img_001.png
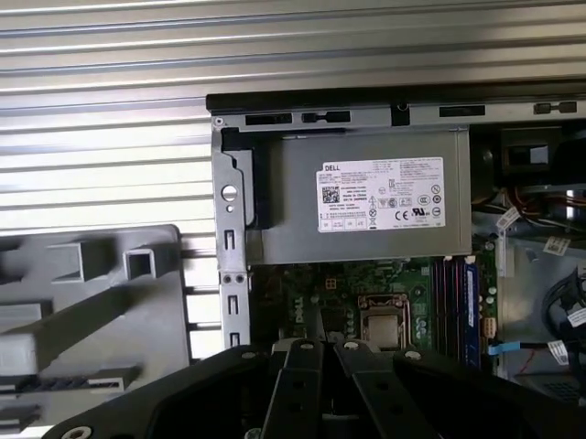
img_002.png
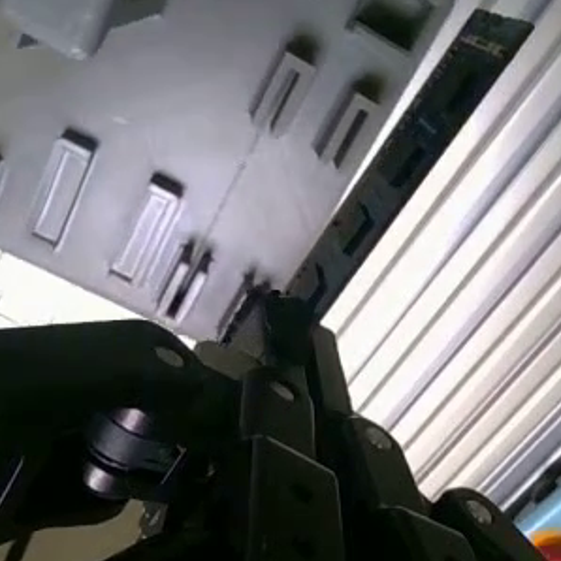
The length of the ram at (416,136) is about 66 mm.
